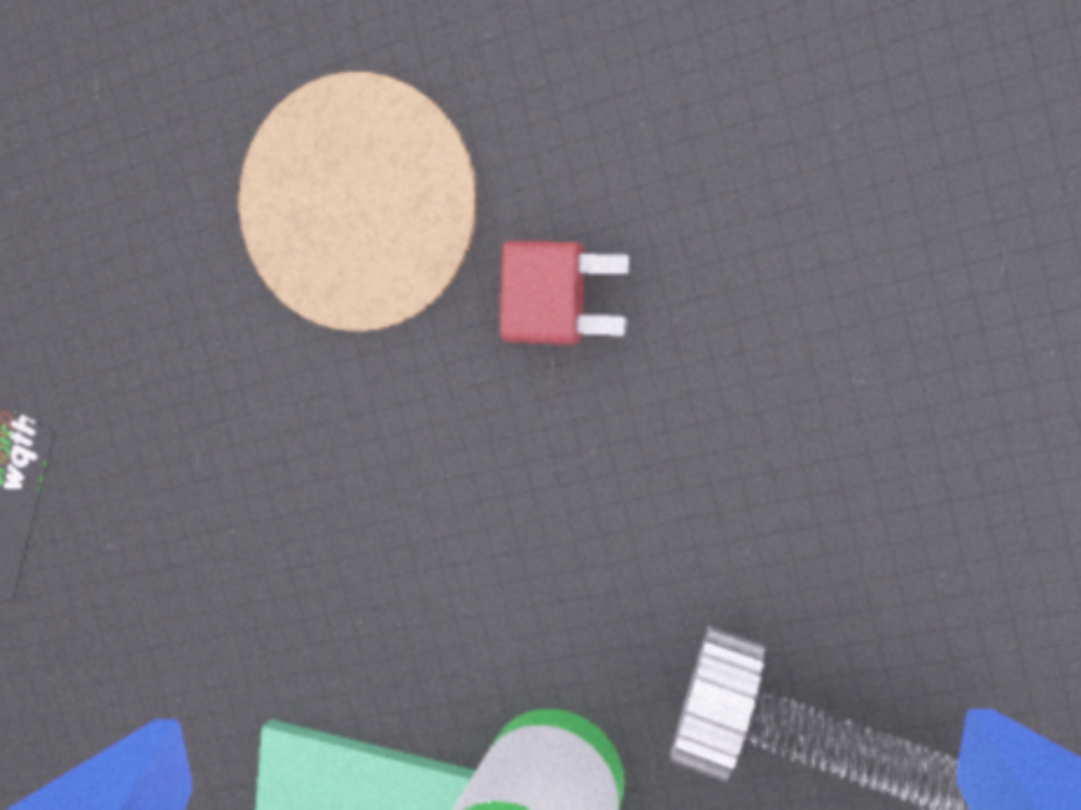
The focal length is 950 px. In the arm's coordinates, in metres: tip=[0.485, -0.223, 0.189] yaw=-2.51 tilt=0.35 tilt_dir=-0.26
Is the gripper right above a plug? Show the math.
Plug: at (552, 292)
Spot straight below the gripper: (701, 454)
Error right in the picture ≈ -0.051 m
Error up in the picture ≈ 0.061 m
Picture right, in the arm's axes = (cos(yaw), sin(yaw)) = (cos(-2.51), sin(-2.51)) = (-0.807, -0.590)
Picture up, in the arm's axes = (-sin(yaw), cos(yaw)) = (0.590, -0.807)
Move = error right · picture right + error up · picture up = -0.051 · (-0.807, -0.590) + 0.061 · (0.590, -0.807) = (0.077, -0.019) m
Target = tip + move = (0.485, -0.223) + (0.077, -0.019) = (0.562, -0.242) m
Distance to move = √(0.077² + (-0.019)²) = 0.079 m
Lined up (within 0.02 m)? 0.079 ≥ 0.02, so no
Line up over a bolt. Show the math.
Bolt: at (797, 731)
Spot straight below the gripper: (701, 454)
Error right in the picture ≈ 0.034 m
Error up in the picture ≈ -0.089 m
Picture right, in the arm's axes = (cos(yaw), sin(yaw)) = (cos(-2.51), sin(-2.51)) = (-0.807, -0.590)
Picture up, in the arm's axes = (-sin(yaw), cos(yaw)) = (0.590, -0.807)
Move = error right · picture right + error up · picture up = 0.034 · (-0.807, -0.590) + (-0.089) · (0.590, -0.807) = (-0.080, 0.052) m
Target = tip + move = (0.485, -0.223) + (-0.080, 0.052) = (0.405, -0.171) m
Distance to move = √((-0.080)² + 0.052²) = 0.095 m
Already lined up (within 0.02 m)? 0.095 ≥ 0.02, so no
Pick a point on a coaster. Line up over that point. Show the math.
Coaster: at (358, 201)
Spot straight below the gripper: (701, 454)
Error right in the picture ≈ -0.130 m
Error up in the picture ≈ 0.098 m
Picture right, in the arm's axes = (cos(yaw), sin(yaw)) = (cos(-2.51), sin(-2.51)) = (-0.807, -0.590)
Picture up, in the arm's axes = (-sin(yaw), cos(yaw)) = (0.590, -0.807)
Move = error right · picture right + error up · picture up = -0.130 · (-0.807, -0.590) + 0.098 · (0.590, -0.807) = (0.163, -0.002) m
Target = tip + move = (0.485, -0.223) + (0.163, -0.002) = (0.648, -0.225) m
Distance to move = √(0.163² + (-0.002)²) = 0.163 m
Already lined up (within 0.02 m)? 0.163 ≥ 0.02, so no
